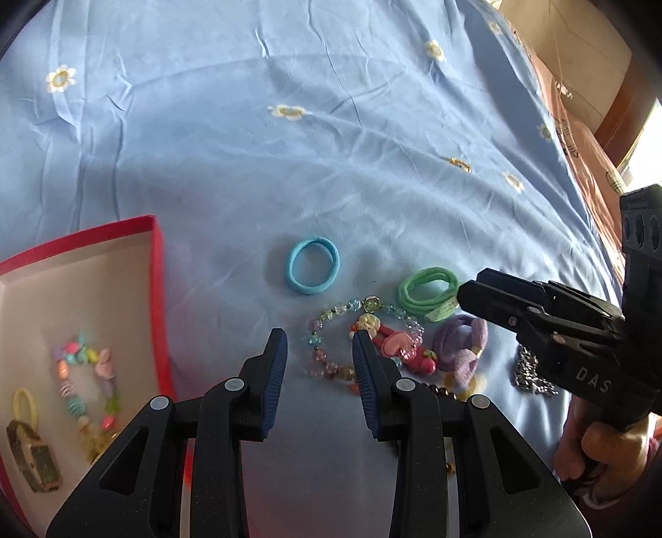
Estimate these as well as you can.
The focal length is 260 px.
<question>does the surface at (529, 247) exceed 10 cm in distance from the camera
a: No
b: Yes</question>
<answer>b</answer>
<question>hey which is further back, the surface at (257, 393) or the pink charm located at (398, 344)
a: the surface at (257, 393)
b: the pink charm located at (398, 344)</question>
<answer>b</answer>
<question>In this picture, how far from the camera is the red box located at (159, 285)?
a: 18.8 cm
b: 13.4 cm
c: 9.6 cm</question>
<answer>b</answer>
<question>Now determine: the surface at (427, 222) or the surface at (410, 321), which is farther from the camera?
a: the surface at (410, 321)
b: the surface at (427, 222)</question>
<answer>b</answer>
